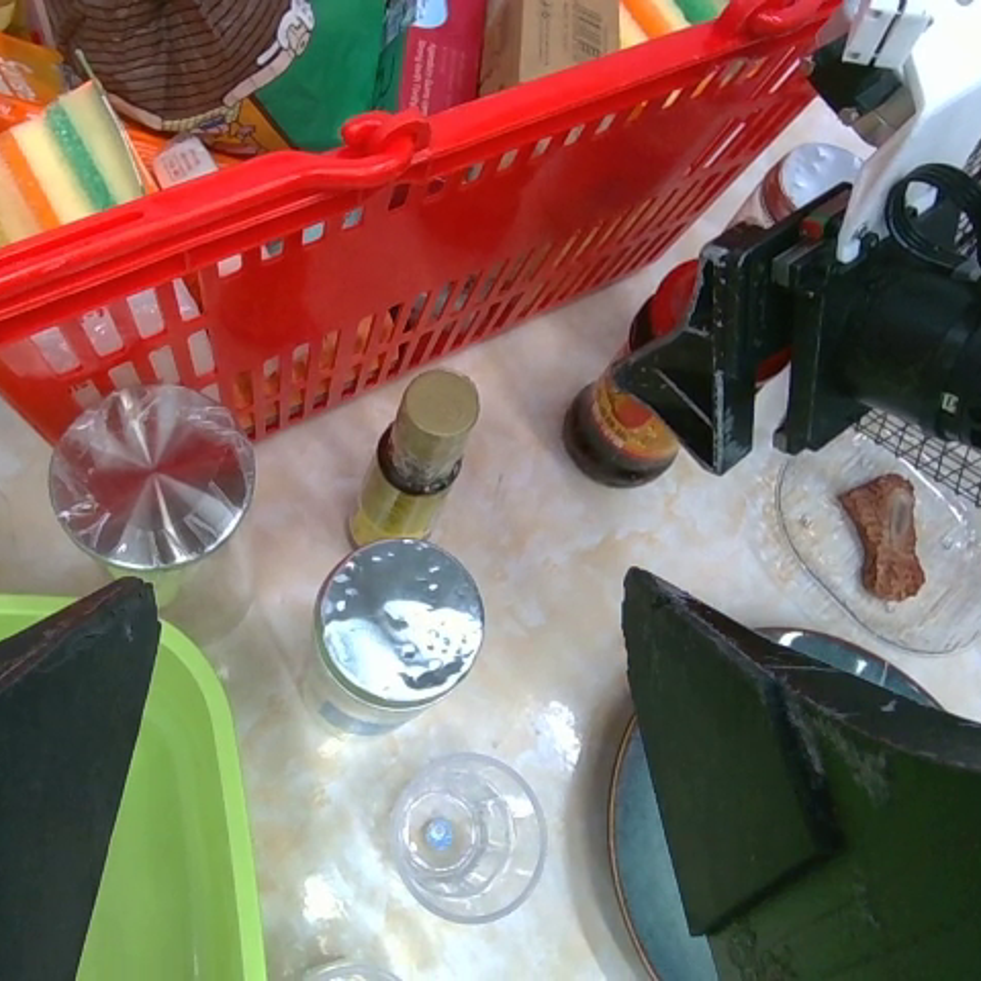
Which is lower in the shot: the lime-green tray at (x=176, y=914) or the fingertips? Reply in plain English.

In the shot, the lime-green tray at (x=176, y=914) appears lower than the fingertips.

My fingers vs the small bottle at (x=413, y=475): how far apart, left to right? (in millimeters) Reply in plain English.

The arm's lateral step to align the jaws with the small bottle at (x=413, y=475) is 11 millimeters right.

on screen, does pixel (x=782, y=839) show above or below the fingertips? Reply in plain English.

Pixel (x=782, y=839) appears below the fingertips in the image.

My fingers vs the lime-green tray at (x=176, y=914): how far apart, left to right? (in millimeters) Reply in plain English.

The arm's lateral step to align the jaws with the lime-green tray at (x=176, y=914) is 91 millimeters left.

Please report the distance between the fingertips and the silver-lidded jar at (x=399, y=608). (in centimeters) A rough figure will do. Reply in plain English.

From the end effector fingertips to the silver-lidded jar at (x=399, y=608) it is 12 centimeters.

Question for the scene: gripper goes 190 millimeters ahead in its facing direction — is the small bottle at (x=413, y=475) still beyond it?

no

